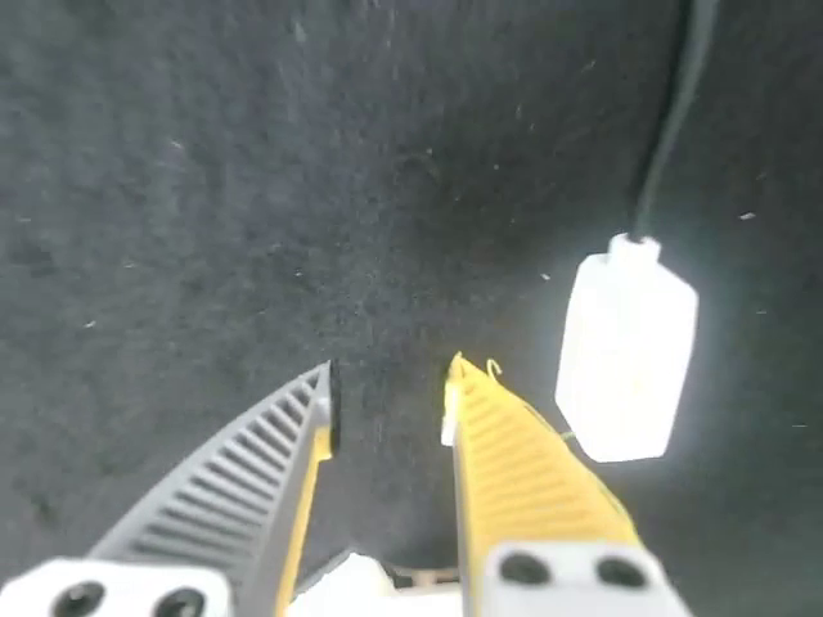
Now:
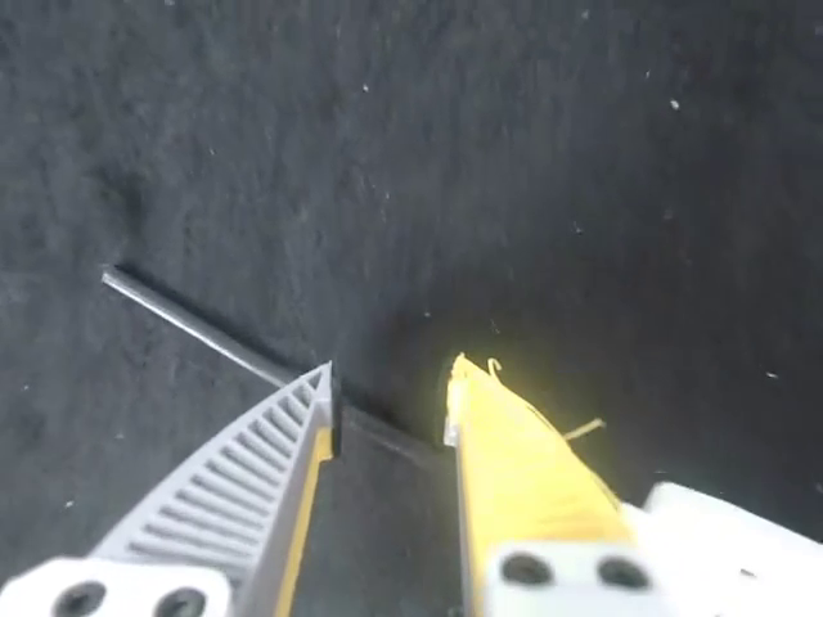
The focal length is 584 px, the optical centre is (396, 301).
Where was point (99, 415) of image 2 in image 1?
[102, 250]
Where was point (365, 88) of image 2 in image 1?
out of view
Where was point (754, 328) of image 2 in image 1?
[742, 168]
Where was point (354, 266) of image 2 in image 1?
[353, 101]
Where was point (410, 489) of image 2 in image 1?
[405, 313]
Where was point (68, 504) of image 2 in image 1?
[85, 329]
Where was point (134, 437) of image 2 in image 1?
[140, 270]
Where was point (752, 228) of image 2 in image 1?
[763, 66]
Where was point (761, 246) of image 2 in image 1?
[767, 86]
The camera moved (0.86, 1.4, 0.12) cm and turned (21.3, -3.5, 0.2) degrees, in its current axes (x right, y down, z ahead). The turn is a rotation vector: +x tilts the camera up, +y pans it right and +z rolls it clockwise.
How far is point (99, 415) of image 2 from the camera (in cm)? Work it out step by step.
In image 1: (102, 250)
Lens distortion: small
With the camera's turn undone = (102, 250) rotated by (-21.3, 3.5, -0.2) degrees = (136, 471)
Parallax in y = 471 - 415 = 56 px
Pixels from centre = 471 - 301 = 170 px
Depth = (focal length * move down - pixels from centre * move ahead) / parallax = (584 * 1.4 - 170 * 0.12) / 56 = (817.6 - 20.4) / 56 = 797.2 / 56 = 14.2 cm
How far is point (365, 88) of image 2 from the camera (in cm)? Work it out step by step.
In image 1: out of view, so can't triangulate
Depth ≈ 13.0 cm
